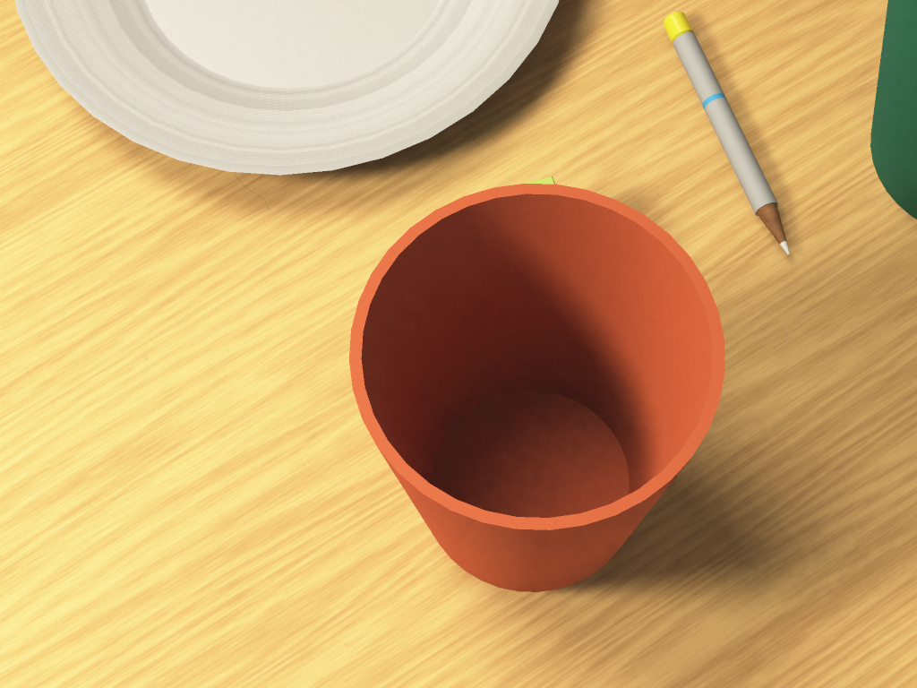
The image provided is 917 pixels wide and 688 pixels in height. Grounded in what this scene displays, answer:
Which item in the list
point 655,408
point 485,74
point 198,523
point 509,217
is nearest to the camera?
point 509,217

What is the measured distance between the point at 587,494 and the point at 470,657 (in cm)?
5.8

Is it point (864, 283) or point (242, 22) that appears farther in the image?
point (242, 22)

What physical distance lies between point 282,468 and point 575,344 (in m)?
0.096

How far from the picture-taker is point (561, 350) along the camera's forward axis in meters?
0.527

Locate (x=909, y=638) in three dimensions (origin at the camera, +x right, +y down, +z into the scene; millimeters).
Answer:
(128, 83, 522)

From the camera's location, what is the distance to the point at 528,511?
0.535 meters

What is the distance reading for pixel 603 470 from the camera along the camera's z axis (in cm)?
54.0

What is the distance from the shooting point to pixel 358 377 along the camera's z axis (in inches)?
17.52

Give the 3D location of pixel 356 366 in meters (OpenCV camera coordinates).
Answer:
(-0.025, 0.006, 0.446)

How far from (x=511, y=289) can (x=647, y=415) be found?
0.172ft

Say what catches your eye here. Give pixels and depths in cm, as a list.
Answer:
- pen [725, 124]: 58.0 cm

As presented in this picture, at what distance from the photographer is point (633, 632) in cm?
52.5

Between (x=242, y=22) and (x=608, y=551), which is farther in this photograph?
(x=242, y=22)

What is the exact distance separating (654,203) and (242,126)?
13.1 cm

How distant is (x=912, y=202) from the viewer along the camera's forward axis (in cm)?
56.7

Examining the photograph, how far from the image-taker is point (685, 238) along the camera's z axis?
1.880 feet

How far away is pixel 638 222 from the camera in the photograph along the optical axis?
18.10 inches
